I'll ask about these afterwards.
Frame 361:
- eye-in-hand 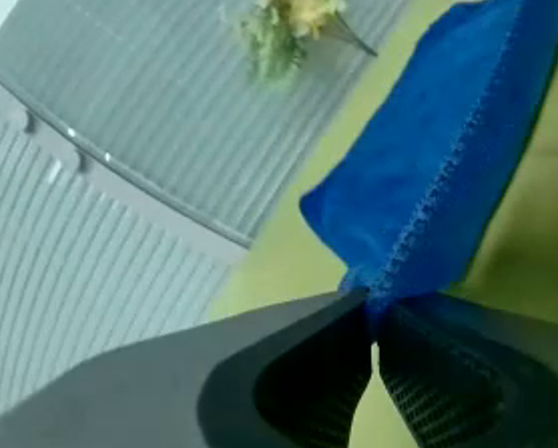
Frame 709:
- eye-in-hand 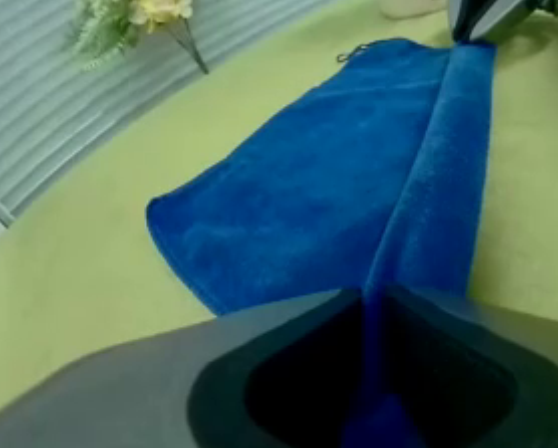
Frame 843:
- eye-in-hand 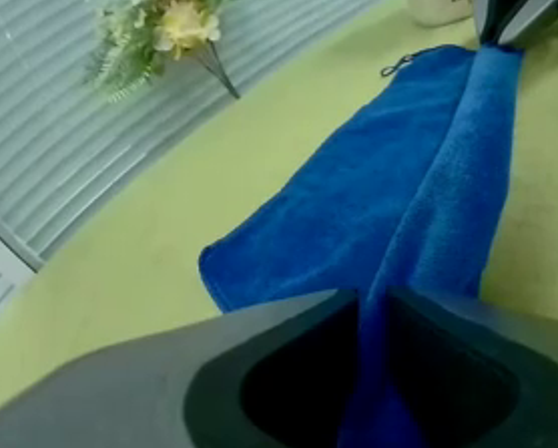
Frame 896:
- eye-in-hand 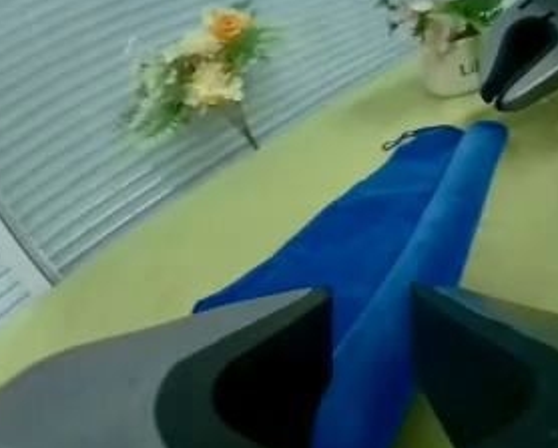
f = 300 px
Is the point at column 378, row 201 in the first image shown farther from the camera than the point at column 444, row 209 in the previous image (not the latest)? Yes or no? Yes.
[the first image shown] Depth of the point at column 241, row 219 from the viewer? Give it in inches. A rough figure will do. 20 in.
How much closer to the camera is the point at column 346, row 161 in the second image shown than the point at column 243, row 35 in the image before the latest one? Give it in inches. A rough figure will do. 10 in.
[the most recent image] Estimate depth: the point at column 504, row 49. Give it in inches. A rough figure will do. 7 in.
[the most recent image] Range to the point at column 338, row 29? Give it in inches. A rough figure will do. 20 in.
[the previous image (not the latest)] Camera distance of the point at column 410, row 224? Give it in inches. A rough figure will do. 5 in.
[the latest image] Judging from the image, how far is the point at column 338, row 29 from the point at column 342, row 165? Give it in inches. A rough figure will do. 15 in.
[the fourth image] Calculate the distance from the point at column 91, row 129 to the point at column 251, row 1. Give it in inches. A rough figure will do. 13 in.
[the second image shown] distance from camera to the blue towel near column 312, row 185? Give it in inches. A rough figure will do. 7 in.
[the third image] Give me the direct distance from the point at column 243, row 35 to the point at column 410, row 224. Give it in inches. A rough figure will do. 18 in.
